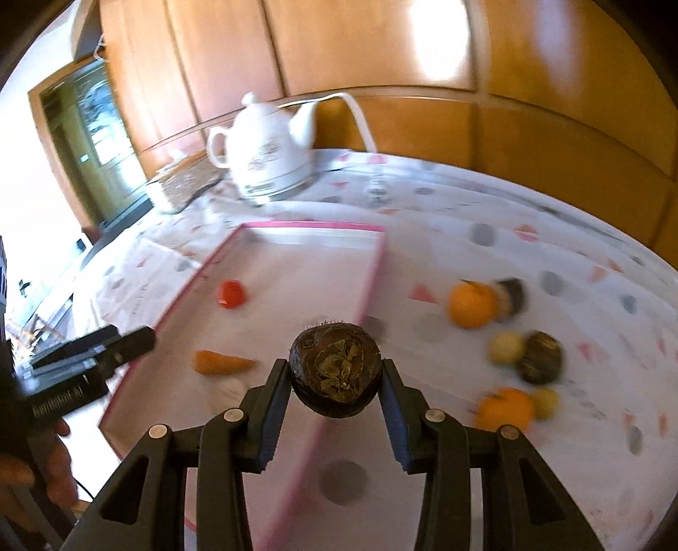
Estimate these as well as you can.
If pixels are streamed from the bottom row upward, does the white teapot arrive after the small tan round fruit at (x=507, y=345)? -> Yes
If paint floods the photo upward from the bottom, does the dark brown fruit at (x=335, y=360) stay clear of it longer than the white teapot? -> No
In the camera's view, should the gripper head right or left to get from the white teapot to the small tan round fruit at (x=507, y=345)? -> Right
Does moving the small tan round fruit at (x=507, y=345) rightward, as the camera sees it, eat into the gap between it and the white teapot? -> No
